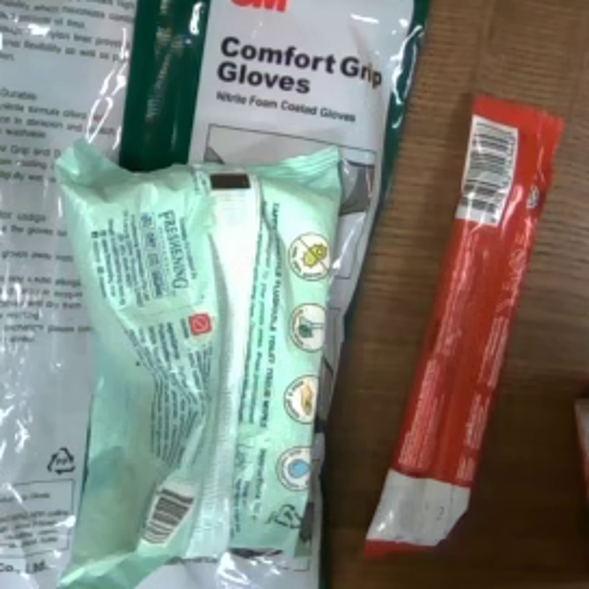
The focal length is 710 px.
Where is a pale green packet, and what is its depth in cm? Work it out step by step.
Position in the image: (198, 237)
Edges: (199, 165), (199, 555)
Apparent span = 555 - 165 = 390 px
Physical span ≈ 10.8 cm
Depth = focal length · physical span / apparent span = 710 · 10.8 / 390 = 19.7 cm
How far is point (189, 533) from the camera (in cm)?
19.0
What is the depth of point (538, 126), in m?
0.23
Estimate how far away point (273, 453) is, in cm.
18.6
